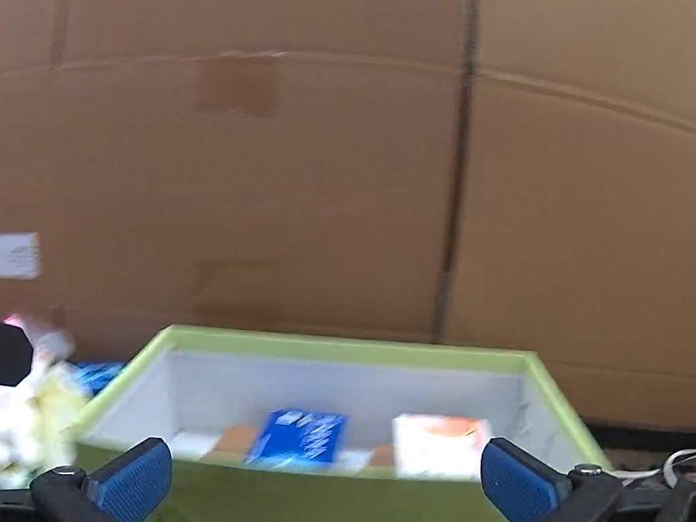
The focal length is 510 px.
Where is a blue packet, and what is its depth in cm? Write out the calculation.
Location: (298, 438)
Edge pixels: (258, 435), (340, 445)
Span in pixels = √((340 − 258)² + (445 − 435)²) = 83 px
True span ≈ 5.6 cm
Depth = focal length × true span / span in pixels = 510 × 5.6 / 83 = 34.4 cm
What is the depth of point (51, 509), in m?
0.07
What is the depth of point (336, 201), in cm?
37.1
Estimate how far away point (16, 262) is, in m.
0.41
